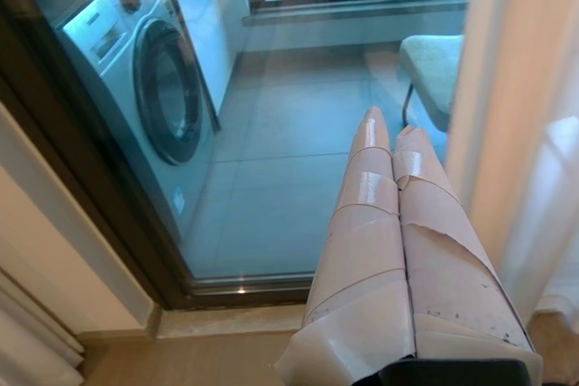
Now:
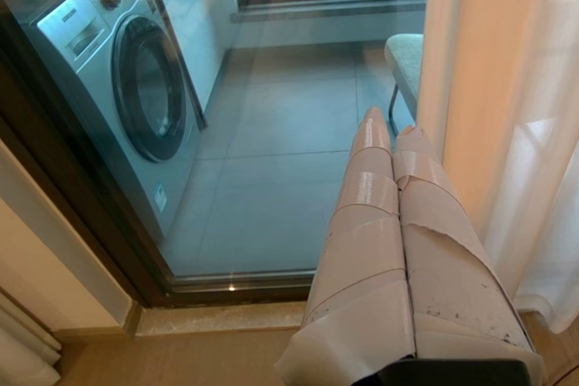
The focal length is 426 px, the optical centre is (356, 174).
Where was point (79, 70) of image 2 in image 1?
[103, 73]
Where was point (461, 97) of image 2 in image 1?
[495, 98]
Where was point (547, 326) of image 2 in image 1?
[569, 326]
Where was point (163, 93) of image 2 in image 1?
[180, 95]
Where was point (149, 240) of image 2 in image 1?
[169, 243]
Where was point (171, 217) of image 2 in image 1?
[189, 220]
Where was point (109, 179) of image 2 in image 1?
[131, 182]
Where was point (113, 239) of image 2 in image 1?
[134, 242]
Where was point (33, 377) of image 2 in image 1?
[58, 380]
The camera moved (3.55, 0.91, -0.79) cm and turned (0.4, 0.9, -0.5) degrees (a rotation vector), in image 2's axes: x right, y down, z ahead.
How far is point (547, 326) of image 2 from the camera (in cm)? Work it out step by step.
In image 1: (569, 326)
Lens distortion: small
Without the rotation = (569, 326) rotated by (-0.4, -0.9, 0.5) degrees = (560, 330)
Parallax in x = 560 - 547 = 13 px
Pixels from centre = 560 - 356 = 204 px
Depth = (focal length × move right - pixels from centre × move ahead) / parallax = (426 × 3.55 - 204 × (-0.79)) / 13 = (1512.3 - (-161.16)) / 13 = 1673.46 / 13 = 128.7 cm
